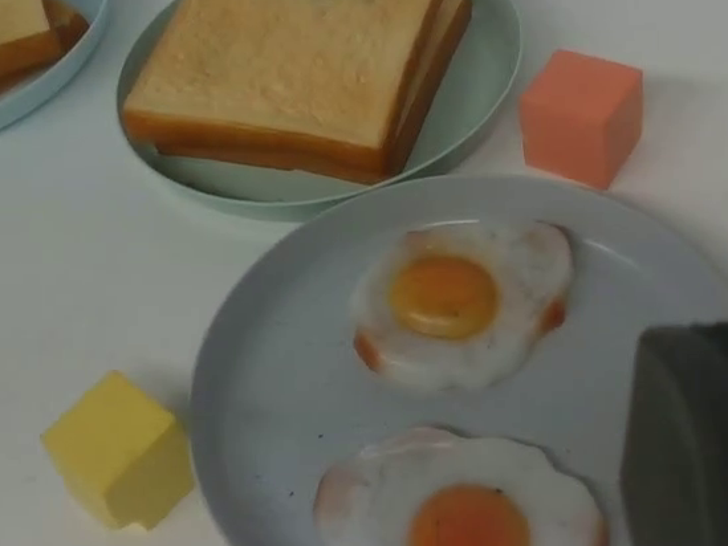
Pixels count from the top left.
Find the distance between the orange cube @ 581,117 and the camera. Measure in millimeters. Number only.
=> 458
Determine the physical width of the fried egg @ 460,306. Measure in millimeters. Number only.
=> 77
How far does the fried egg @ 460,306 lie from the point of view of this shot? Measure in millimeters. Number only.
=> 435
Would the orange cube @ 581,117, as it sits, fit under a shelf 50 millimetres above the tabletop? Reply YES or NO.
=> YES
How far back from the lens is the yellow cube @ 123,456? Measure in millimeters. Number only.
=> 393
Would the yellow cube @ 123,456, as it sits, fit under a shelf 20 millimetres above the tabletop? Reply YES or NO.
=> NO
